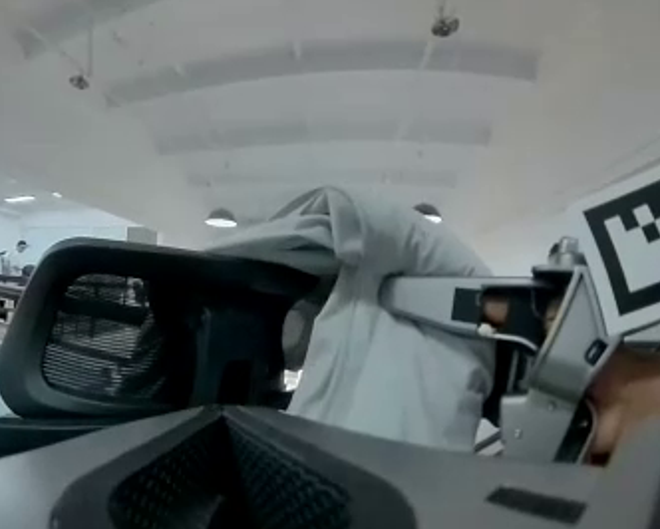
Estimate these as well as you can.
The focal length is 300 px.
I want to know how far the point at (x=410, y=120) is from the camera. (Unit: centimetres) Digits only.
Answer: 417.3
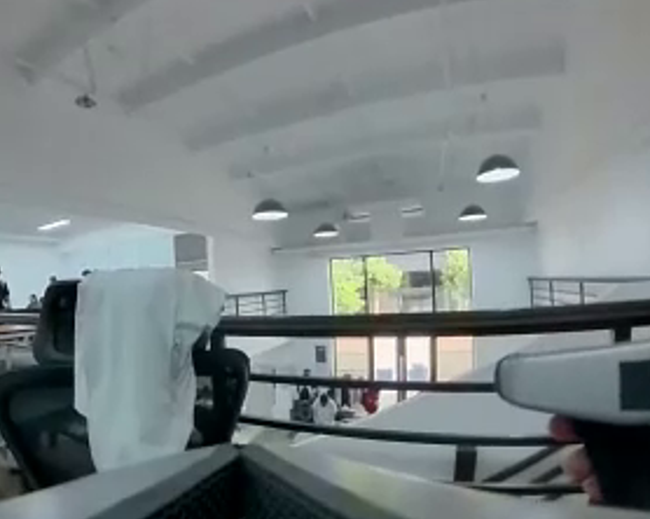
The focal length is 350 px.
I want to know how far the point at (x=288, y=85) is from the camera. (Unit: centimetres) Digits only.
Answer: 426.0
